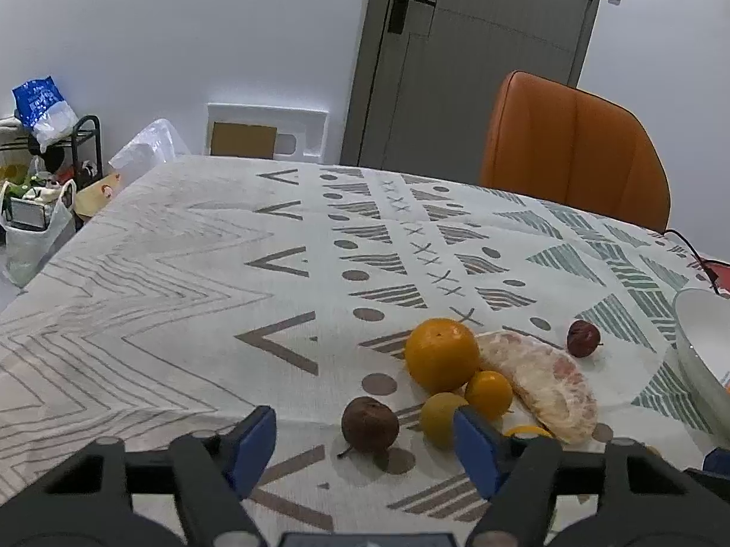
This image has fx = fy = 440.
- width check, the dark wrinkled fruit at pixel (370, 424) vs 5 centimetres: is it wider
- No.
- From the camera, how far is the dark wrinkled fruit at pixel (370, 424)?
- Depth: 18.5 centimetres.
